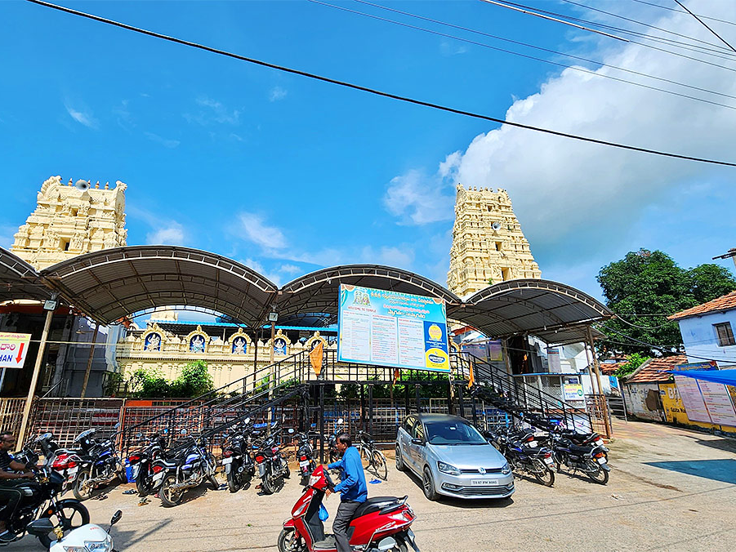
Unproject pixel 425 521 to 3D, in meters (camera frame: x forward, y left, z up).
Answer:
(6.15, -0.85, -3.75)

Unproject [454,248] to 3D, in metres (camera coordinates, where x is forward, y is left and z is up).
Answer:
(40.12, -8.38, 2.65)

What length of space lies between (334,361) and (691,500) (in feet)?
27.4

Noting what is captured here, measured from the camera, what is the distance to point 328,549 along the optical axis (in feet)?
13.8

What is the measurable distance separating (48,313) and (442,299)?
12097 millimetres

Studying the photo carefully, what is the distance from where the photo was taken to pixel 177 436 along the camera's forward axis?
1032cm

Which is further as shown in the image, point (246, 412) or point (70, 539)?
point (246, 412)

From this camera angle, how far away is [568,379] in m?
17.0

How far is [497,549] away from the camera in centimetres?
513

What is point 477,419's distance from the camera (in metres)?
14.2

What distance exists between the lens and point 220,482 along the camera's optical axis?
8.41 metres

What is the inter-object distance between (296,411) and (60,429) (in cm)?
689

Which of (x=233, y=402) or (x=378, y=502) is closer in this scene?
(x=378, y=502)

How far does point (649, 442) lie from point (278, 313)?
13826 millimetres

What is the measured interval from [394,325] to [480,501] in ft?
18.5

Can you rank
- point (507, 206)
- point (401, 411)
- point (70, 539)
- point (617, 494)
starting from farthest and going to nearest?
point (507, 206), point (401, 411), point (617, 494), point (70, 539)

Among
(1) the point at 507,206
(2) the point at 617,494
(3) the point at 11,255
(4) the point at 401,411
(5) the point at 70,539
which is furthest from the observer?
(1) the point at 507,206

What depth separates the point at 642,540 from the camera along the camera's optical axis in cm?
559

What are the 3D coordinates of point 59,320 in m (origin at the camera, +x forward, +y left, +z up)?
(15.79, 13.05, -1.90)

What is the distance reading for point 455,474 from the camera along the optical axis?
685 cm

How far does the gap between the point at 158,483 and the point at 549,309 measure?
45.8 feet

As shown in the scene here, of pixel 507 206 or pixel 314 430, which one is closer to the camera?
pixel 314 430

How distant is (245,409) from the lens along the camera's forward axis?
1097 centimetres
